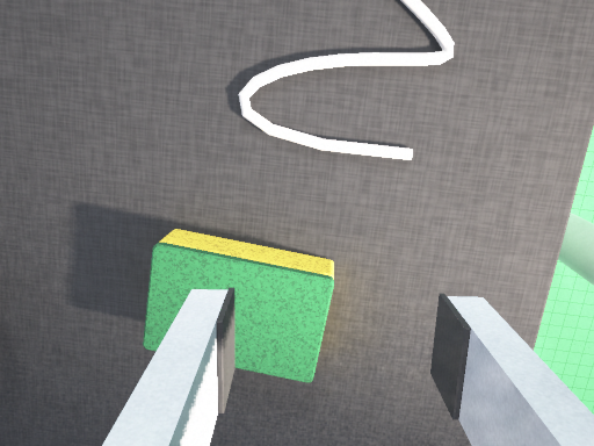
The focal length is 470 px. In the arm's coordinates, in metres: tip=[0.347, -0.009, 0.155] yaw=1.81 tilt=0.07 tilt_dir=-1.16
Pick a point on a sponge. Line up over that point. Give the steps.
Sponge: at (263, 299)
Spot straight below the gripper: (334, 203)
Gap right in the image ≈ -0.033 m
Gap up in the image ≈ -0.042 m
Image right, in the arm's axes = (cos(yaw), sin(yaw)) = (cos(1.81), sin(1.81)) = (-0.237, 0.972)
Image up, in the arm's axes = (-sin(yaw), cos(yaw)) = (-0.972, -0.237)
Move = gap right · image right + gap up · image up = -0.033 · (-0.237, 0.972) + (-0.042) · (-0.972, -0.237) = (0.049, -0.022) m
Goal = tip + move = (0.347, -0.009) + (0.049, -0.022) = (0.396, -0.031) m
Distance to move = √(0.049² + (-0.022)²) = 0.054 m
Lined up before moving (within 0.02 m)? 0.054 ≥ 0.02, so no
